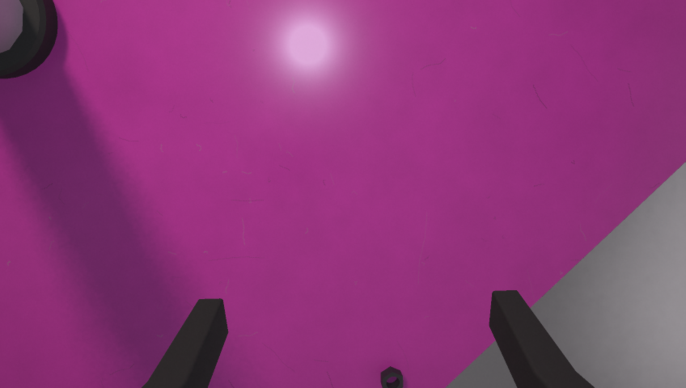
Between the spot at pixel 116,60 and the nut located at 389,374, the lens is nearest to the spot at pixel 116,60.
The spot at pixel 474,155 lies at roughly 402 mm from the camera.
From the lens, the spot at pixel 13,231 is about 369 mm away.
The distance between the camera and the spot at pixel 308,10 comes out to 365 mm.
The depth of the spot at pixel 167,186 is 377 mm.
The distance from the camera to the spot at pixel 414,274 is 416 mm.
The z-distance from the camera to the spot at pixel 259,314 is 406 mm.
